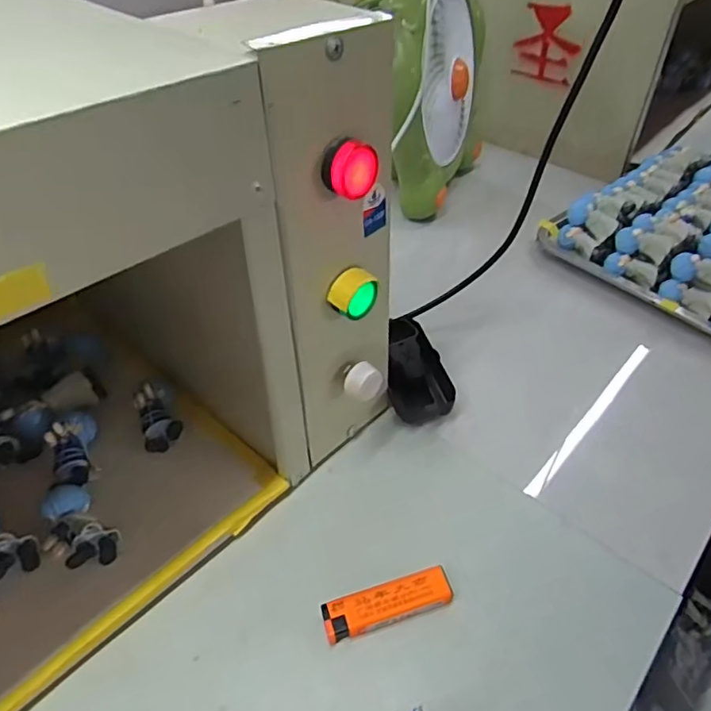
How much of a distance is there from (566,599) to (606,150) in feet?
1.839

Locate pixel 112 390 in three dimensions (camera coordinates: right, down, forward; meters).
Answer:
(-0.191, 0.029, 0.461)

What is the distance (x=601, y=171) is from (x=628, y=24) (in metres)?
0.159

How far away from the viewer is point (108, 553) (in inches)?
14.03

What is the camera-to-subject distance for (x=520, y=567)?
0.362 m

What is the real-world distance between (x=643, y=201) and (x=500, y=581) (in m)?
0.445

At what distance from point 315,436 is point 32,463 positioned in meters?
0.203

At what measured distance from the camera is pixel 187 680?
318mm

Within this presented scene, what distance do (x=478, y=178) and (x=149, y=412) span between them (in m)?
0.544

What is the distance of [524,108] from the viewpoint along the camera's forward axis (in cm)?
75.5

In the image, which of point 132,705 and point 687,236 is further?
point 687,236

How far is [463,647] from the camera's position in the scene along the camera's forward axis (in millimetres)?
326

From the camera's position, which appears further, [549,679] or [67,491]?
[67,491]

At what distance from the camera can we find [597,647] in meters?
0.323

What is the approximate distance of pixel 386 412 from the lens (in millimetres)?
446

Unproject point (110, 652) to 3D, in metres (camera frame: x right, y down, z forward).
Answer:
(-0.138, 0.170, 0.323)

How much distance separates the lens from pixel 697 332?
48.7 centimetres

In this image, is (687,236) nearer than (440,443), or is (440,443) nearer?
(440,443)

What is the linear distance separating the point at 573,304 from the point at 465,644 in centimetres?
34.5

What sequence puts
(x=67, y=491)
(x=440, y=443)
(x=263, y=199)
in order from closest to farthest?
(x=263, y=199) < (x=67, y=491) < (x=440, y=443)

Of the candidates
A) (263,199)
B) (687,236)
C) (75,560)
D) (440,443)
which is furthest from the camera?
(687,236)

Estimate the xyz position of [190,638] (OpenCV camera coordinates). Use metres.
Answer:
(-0.097, 0.169, 0.334)

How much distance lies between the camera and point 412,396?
45.9 cm
